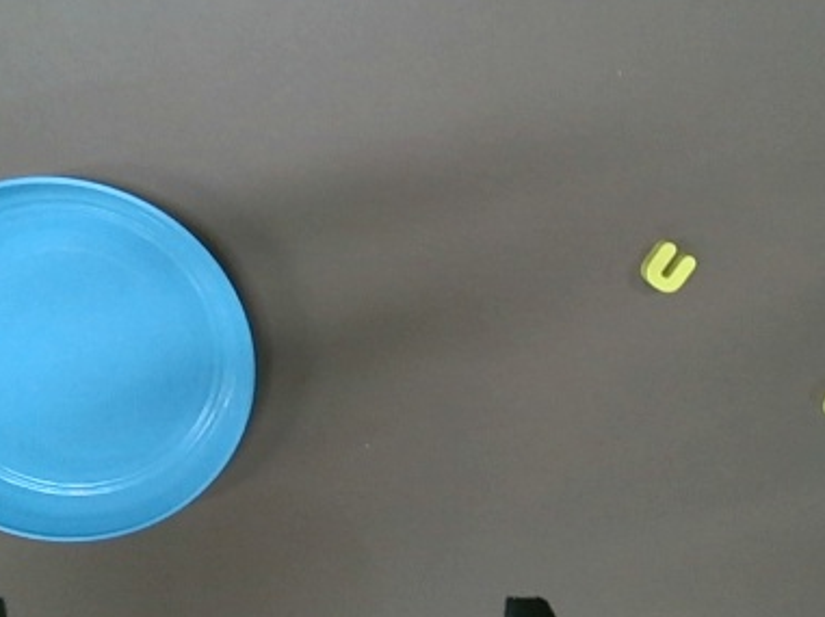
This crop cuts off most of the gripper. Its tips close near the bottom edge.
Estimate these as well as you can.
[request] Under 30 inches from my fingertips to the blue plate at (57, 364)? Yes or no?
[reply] yes
